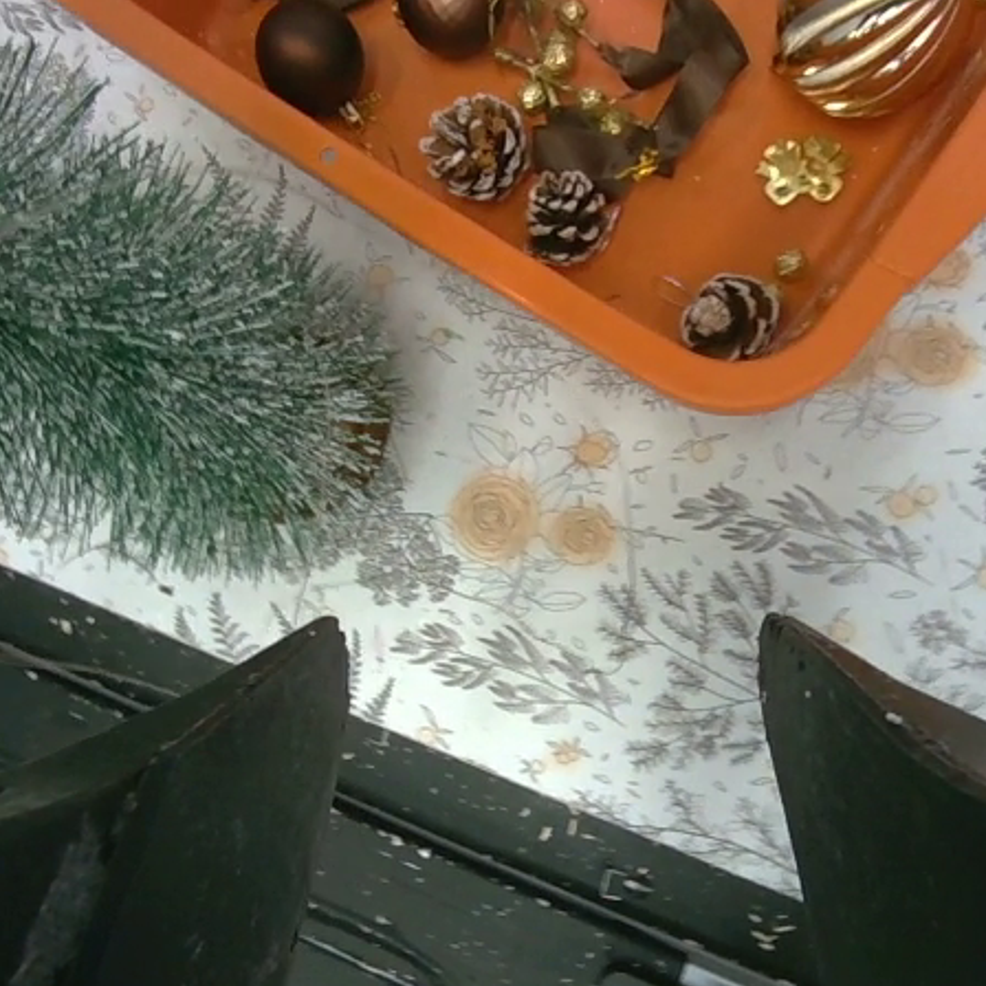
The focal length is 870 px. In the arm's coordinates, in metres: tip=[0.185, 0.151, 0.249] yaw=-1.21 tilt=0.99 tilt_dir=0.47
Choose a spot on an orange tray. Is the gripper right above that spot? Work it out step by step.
Orange tray: at (934, 163)
Going straight down, the gripper lands at: (646, 631)
Error right in the picture ≈ 0.104 m
Error up in the picture ≈ 0.148 m
Picture right, in the arm's axes = (cos(yaw), sin(yaw)) = (cos(-1.21), sin(-1.21)) = (0.353, -0.936)
Picture up, in the arm's axes = (-sin(yaw), cos(yaw)) = (0.936, 0.353)
Move = error right × picture right + error up × picture up = 0.104 × (0.353, -0.936) + 0.148 × (0.936, 0.353) = (0.175, -0.045) m
New position = tip + move = (0.185, 0.151) + (0.175, -0.045) = (0.360, 0.106) m
Distance to move = √(0.175² + (-0.045)²) = 0.181 m
Lined up (within 0.02 m)? 0.181 ≥ 0.02, so no
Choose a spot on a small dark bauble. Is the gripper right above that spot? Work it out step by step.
Small dark bauble: at (309, 42)
Going straight down, the gripper lands at: (646, 631)
Error right in the picture ≈ -0.135 m
Error up in the picture ≈ 0.255 m
Picture right, in the arm's axes = (cos(yaw), sin(yaw)) = (cos(-1.21), sin(-1.21)) = (0.353, -0.936)
Picture up, in the arm's axes = (-sin(yaw), cos(yaw)) = (0.936, 0.353)
Move = error right × picture right + error up × picture up = -0.135 × (0.353, -0.936) + 0.255 × (0.936, 0.353) = (0.191, 0.216) m
New position = tip + move = (0.185, 0.151) + (0.191, 0.216) = (0.376, 0.367) m
Distance to move = √(0.191² + 0.216²) = 0.288 m
Lined up (within 0.02 m)? 0.288 ≥ 0.02, so no
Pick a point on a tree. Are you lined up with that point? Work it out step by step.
Tree: at (102, 340)
Going straight down, the gripper lands at: (646, 631)
Error right in the picture ≈ -0.134 m
Error up in the picture ≈ 0.081 m
Picture right, in the arm's axes = (cos(yaw), sin(yaw)) = (cos(-1.21), sin(-1.21)) = (0.353, -0.936)
Picture up, in the arm's axes = (-sin(yaw), cos(yaw)) = (0.936, 0.353)
Move = error right × picture right + error up × picture up = -0.134 × (0.353, -0.936) + 0.081 × (0.936, 0.353) = (0.029, 0.154) m
New position = tip + move = (0.185, 0.151) + (0.029, 0.154) = (0.214, 0.305) m
Distance to move = √(0.029² + 0.154²) = 0.157 m
Lined up (within 0.02 m)? 0.157 ≥ 0.02, so no
